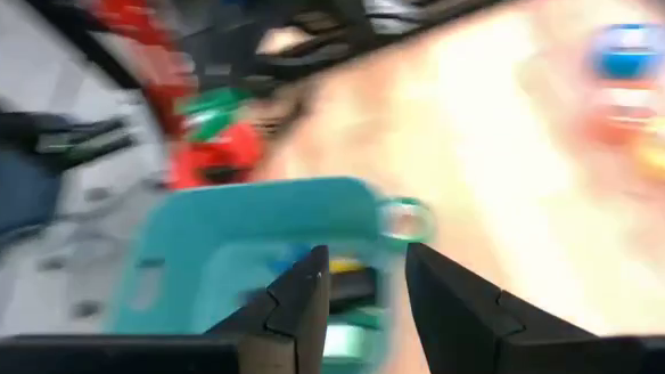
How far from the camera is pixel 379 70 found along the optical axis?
1.863 feet

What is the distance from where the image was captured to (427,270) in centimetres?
8.5

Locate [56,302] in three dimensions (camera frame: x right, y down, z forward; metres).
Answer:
(-1.157, 0.484, 1.511)

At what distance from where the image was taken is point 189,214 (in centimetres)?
42.4

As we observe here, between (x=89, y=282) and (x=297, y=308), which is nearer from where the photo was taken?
(x=297, y=308)

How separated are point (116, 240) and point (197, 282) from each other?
1.373 metres

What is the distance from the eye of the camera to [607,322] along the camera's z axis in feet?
1.073

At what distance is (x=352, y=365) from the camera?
0.363 meters

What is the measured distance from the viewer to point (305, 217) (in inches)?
16.32

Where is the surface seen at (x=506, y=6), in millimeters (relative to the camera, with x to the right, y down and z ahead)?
(259, -270, 554)

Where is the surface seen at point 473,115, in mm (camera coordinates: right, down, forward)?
(181, -92, 477)

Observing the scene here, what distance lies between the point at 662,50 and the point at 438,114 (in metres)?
0.264

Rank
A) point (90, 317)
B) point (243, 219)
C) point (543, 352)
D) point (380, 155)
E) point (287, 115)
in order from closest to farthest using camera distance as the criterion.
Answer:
point (543, 352)
point (243, 219)
point (380, 155)
point (287, 115)
point (90, 317)

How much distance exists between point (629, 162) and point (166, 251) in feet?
1.675

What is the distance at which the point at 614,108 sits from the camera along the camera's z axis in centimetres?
39.4

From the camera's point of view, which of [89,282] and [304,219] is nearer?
[304,219]

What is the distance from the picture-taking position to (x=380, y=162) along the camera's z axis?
1.587 feet

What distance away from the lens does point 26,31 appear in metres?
2.939

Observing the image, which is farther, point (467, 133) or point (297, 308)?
point (467, 133)

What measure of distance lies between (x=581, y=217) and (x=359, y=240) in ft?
0.766

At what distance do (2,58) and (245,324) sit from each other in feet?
12.664

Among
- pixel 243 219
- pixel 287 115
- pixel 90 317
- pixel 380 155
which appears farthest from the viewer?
pixel 90 317

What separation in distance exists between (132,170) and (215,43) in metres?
1.821
